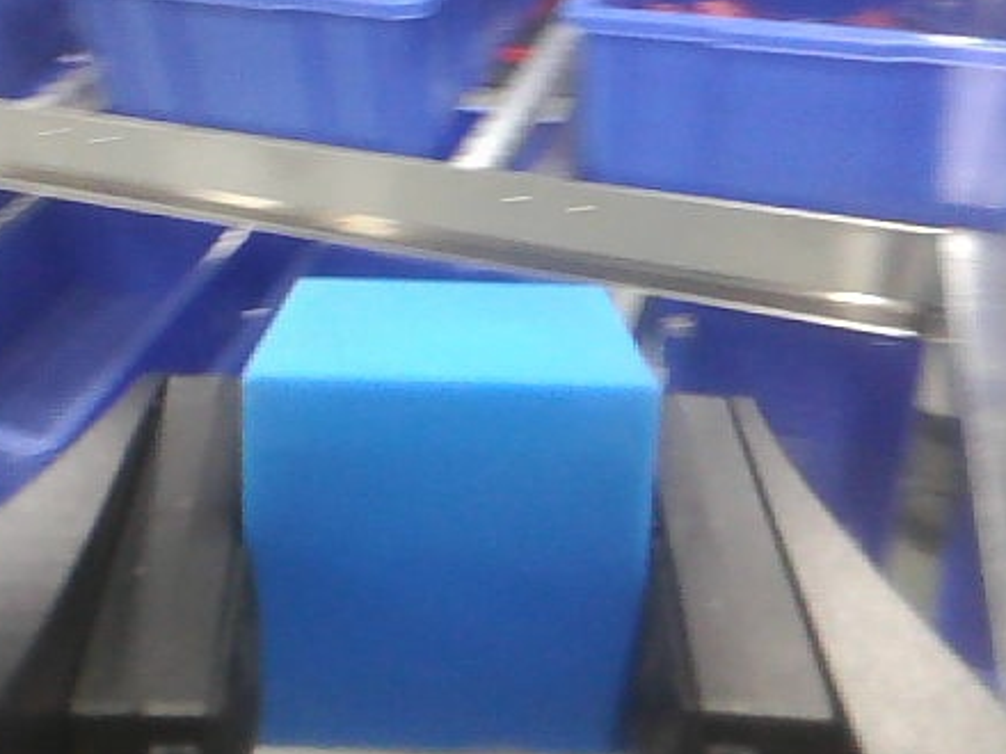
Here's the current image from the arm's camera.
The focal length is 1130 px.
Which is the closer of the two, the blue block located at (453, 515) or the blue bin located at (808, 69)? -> blue block
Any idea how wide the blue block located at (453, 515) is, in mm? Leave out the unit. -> 34
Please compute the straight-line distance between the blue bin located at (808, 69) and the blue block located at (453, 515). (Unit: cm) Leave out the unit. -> 78.1
